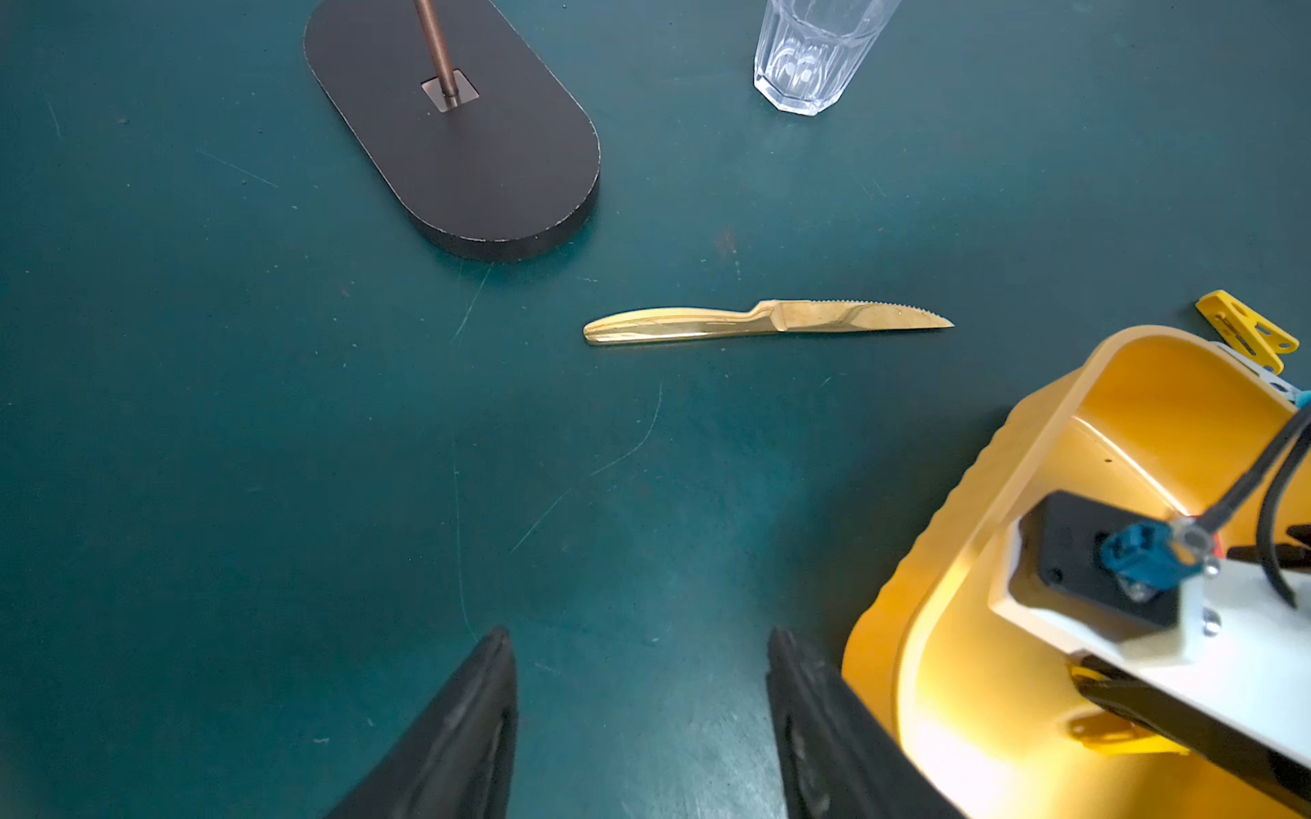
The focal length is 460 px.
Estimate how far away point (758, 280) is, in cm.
27.2
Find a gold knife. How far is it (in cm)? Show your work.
Location: (776, 317)
Edge pixels: (584, 327), (926, 310)
Size in the image = √((926 - 584)² + (327 - 310)²) = 342 px
Actual size ≈ 20.3 cm
Distance = focal length · actual size / size in the image = 460 · 20.3 / 342 = 27.3 cm
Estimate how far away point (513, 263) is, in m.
0.258
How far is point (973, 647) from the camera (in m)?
0.216
